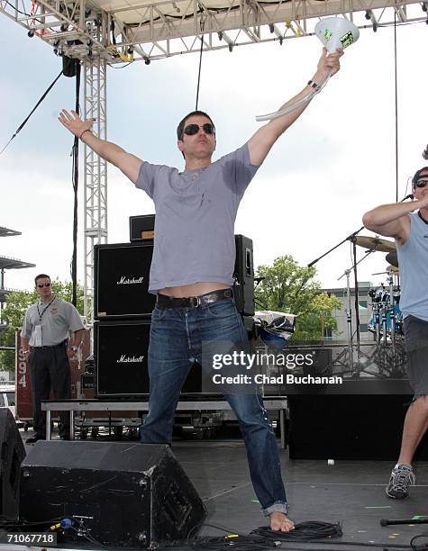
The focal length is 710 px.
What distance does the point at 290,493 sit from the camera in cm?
380

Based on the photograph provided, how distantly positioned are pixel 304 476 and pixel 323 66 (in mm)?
2619

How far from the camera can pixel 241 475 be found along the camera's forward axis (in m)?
4.53

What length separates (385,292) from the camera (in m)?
9.12

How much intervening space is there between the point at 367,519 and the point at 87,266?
9.43m

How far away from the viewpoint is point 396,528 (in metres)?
2.84

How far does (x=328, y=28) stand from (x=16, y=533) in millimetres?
2217

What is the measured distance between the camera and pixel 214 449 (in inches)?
243

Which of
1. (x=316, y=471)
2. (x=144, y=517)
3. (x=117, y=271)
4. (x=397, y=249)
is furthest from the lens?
(x=117, y=271)

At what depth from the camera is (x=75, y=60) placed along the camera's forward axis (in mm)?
11828

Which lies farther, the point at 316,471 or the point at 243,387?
the point at 316,471

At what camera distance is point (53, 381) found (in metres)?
6.93

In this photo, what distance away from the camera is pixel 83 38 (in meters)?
11.1

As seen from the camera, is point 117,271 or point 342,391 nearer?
point 342,391

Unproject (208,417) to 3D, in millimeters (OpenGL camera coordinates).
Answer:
(-52, -1377, -6914)

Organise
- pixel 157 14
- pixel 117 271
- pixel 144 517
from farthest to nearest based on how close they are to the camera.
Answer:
pixel 157 14
pixel 117 271
pixel 144 517

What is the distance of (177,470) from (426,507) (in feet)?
4.11

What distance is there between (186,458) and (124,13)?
8.24 metres

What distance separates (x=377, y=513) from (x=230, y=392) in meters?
0.96

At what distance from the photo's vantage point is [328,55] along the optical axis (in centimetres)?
276

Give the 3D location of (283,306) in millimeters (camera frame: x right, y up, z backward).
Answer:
(2899, -1299, -29766)

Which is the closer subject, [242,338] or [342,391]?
[242,338]

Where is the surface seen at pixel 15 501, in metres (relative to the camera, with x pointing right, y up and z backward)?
(-0.91, -1.04, -3.28)
